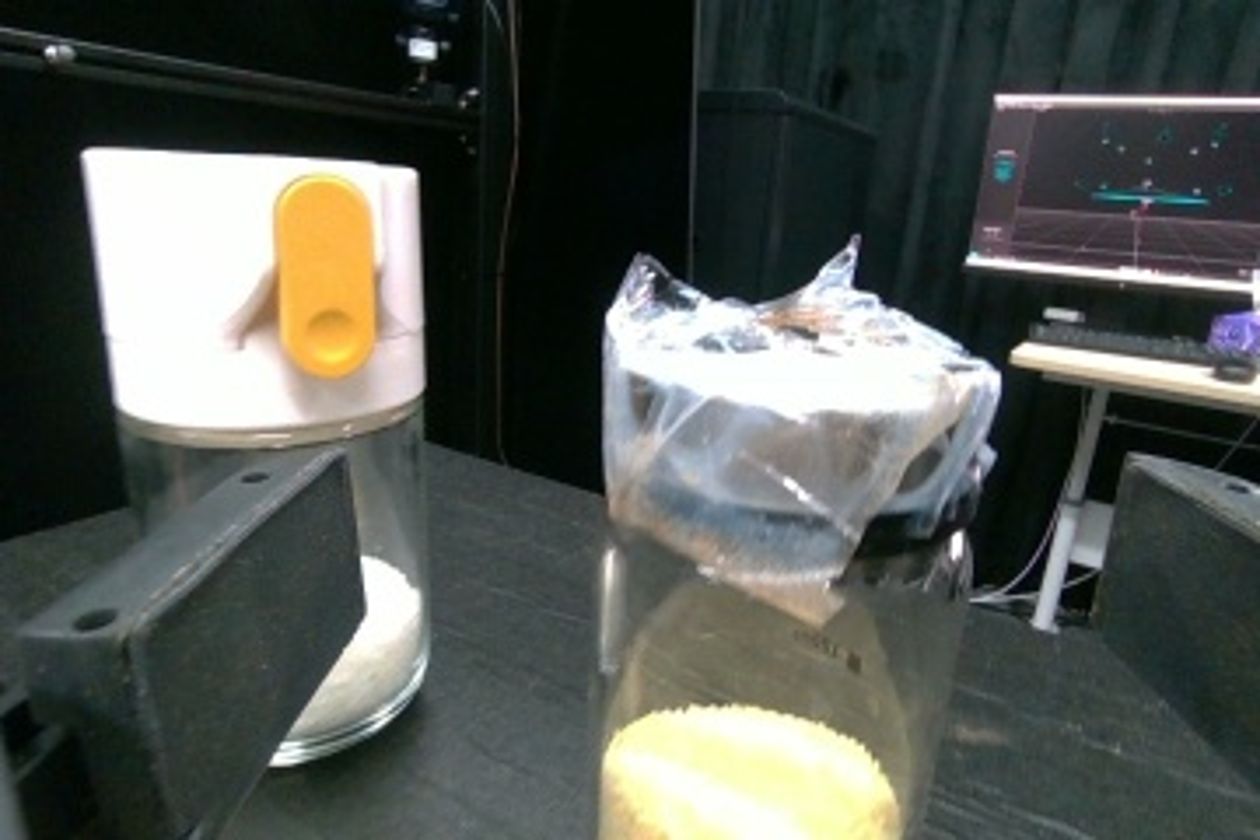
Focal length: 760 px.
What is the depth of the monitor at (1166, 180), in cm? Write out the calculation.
Actual size ≈ 34.9 cm
Edges: (1165, 283), (1168, 94)
Size in pixels = √((1168 − 1165)² + (283 − 94)²) = 189 px
Distance = focal length × actual size / size in pixels = 760 × 34.9 / 189 = 140.3 cm
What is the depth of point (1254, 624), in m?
0.070
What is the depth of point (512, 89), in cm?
136.9
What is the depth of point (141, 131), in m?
0.942
